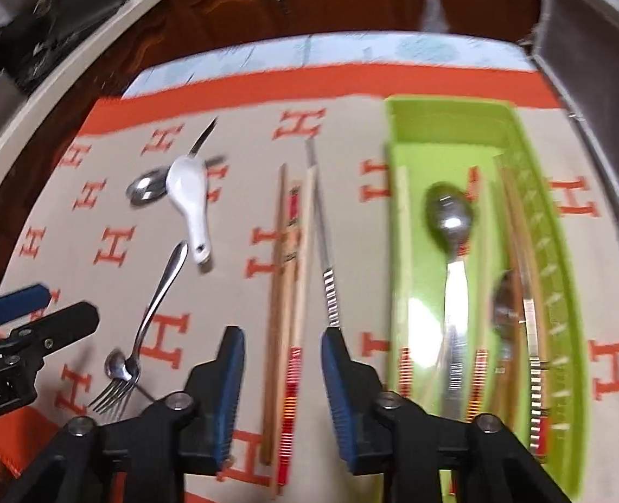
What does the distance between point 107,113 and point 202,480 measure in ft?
1.703

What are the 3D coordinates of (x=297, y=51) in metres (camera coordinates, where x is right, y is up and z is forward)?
(-0.012, 0.291, 0.423)

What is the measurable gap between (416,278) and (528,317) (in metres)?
0.086

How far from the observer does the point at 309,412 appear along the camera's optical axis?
0.190 m

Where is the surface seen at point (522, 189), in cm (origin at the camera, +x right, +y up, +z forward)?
(17.0, 4.9, 22.3)

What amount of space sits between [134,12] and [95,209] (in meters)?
0.638

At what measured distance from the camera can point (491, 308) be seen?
7.62 inches

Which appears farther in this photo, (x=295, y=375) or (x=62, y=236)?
(x=62, y=236)

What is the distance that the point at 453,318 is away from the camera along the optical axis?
0.640 ft

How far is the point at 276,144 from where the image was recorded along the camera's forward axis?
1.027 feet

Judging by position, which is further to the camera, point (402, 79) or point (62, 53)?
point (62, 53)

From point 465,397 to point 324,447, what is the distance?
0.091 meters

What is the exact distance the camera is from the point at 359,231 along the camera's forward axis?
0.814ft

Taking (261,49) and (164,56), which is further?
(164,56)

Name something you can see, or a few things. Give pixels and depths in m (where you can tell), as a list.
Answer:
- chopsticks (289, 276): 0.238 m
- green tray (396, 232)

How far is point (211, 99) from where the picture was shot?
1.260ft

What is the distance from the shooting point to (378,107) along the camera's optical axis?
0.316 metres

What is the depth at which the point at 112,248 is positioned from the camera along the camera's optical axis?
0.289 m
